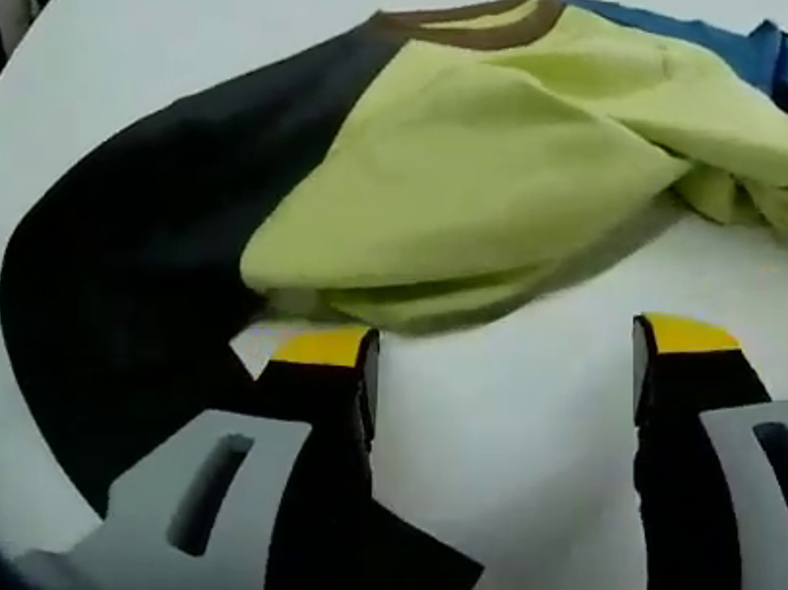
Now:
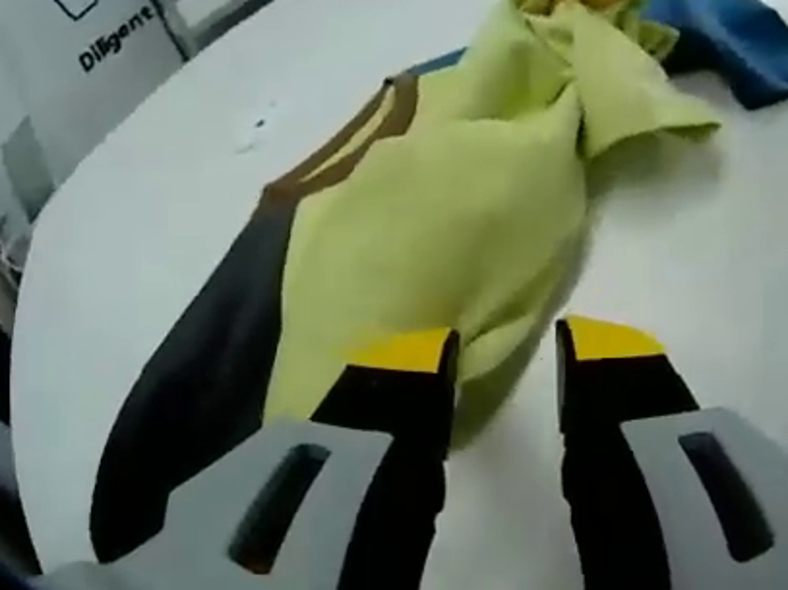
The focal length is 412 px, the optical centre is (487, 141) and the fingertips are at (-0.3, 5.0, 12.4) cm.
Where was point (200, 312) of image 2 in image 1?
[273, 77]
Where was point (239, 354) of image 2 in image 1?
[296, 131]
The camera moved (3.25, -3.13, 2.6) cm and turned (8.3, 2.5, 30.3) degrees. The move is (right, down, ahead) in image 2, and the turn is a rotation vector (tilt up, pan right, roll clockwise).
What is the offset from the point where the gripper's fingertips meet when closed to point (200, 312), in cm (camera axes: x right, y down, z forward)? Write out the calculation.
Match in image 1: (273, 77)
Lens distortion: too large to triangulate
Estimated depth ~ 16.8 cm
Right of the camera ~ -15.5 cm
Down from the camera ~ 9.3 cm
From the fingertips = (right, down, depth) - fingertips = (-15.5, 9.3, 16.8) - (-0.3, 5.0, 12.4) = (-15.2, 4.3, 4.4) cm
Between the fingers? no
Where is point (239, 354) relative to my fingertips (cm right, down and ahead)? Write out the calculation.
Match in image 1: (296, 131)
Lens distortion: too large to triangulate
Estimated depth ~ 14.3 cm
Right of the camera ~ -11.3 cm
Down from the camera ~ 9.7 cm
From the fingertips = (right, down, depth) - fingertips = (-11.3, 9.7, 14.3) - (-0.3, 5.0, 12.4) = (-11.0, 4.7, 1.9) cm
Between the fingers? no
